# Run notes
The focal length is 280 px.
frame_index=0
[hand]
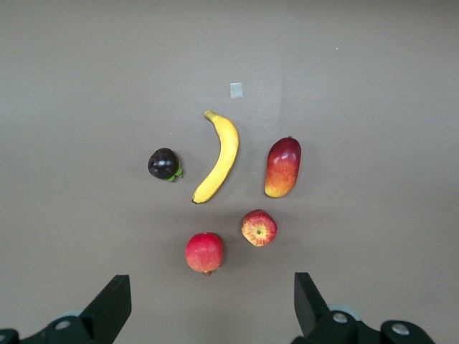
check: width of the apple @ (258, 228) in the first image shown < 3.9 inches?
yes
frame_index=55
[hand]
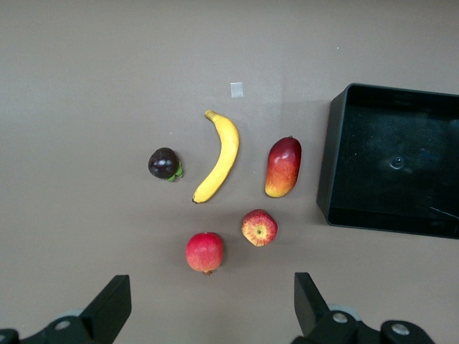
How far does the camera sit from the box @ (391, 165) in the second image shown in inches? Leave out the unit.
22.1
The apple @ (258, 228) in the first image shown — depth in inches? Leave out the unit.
21.0
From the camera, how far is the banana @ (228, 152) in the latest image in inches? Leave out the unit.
21.4
